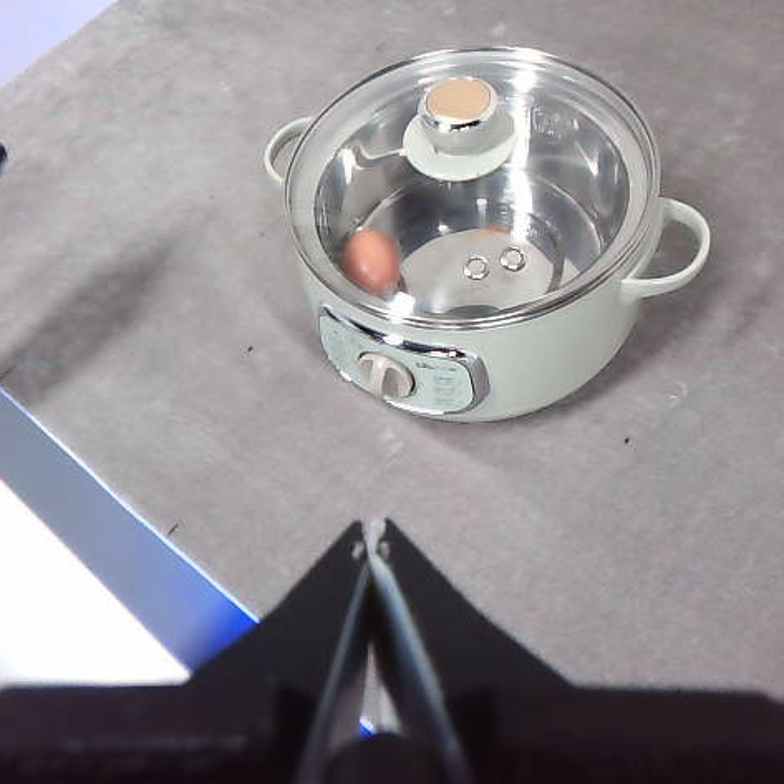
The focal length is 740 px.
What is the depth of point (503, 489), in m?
0.517
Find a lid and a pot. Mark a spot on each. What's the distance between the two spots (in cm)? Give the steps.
Lid: pixel (559, 125), depth ≈ 51.8 cm
Pot: pixel (493, 358), depth ≈ 45.0 cm
Gap in the image plane ≈ 17.4 cm
Depth gap = 51.8 − 45.0 = 6.8 cm
Distance = √(gap in the image plane² + depth gap²) = √(17.4² + 6.8²) = 18.7 cm
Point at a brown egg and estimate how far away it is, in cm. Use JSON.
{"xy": [372, 259], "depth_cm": 57.0}
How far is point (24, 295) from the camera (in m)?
0.664
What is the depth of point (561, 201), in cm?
55.3
